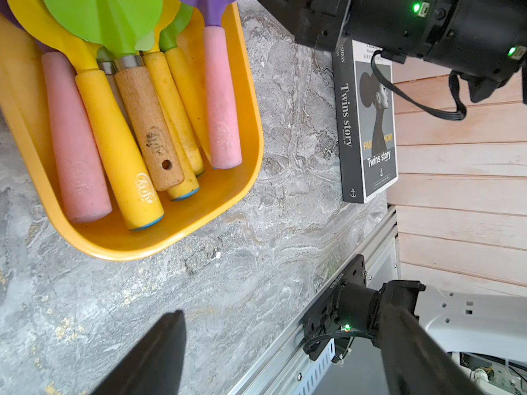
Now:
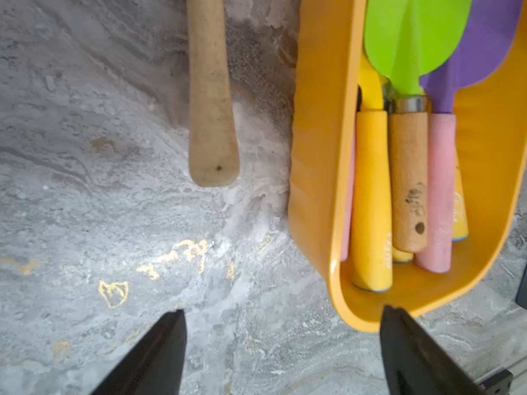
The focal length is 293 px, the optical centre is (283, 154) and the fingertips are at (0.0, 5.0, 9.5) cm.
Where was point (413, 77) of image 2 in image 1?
[122, 39]
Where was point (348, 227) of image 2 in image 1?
[104, 182]
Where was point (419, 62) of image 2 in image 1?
[131, 24]
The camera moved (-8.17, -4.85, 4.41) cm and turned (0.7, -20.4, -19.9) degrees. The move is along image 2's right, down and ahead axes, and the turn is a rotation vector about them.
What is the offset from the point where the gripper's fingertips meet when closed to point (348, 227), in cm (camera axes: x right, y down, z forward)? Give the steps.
Same point in image 1: (104, 182)
Lens distortion: small
With the camera's turn undone = (104, 182) rotated by (-0.7, 20.4, 19.9) degrees = (225, 144)
Parallax in x = 225 - 348 = -123 px
Pixels from centre = 225 - 283 = -58 px
Depth = (focal length * move right - pixels from centre * move ahead) / parallax = (293 * (-8.17) - (-58) * 4.41) / (-123) = (-2393.81 - (-255.78)) / (-123) = -2138.03 / (-123) = 17.4 cm
Right of the camera ~ 3.9 cm
Down from the camera ~ 4.0 cm
Offset = (right, down, depth) - fingertips = (3.9, 4.0, 17.4) - (0.0, 5.0, 9.5) = (3.9, -1.0, 7.9) cm
Between the fingers? no
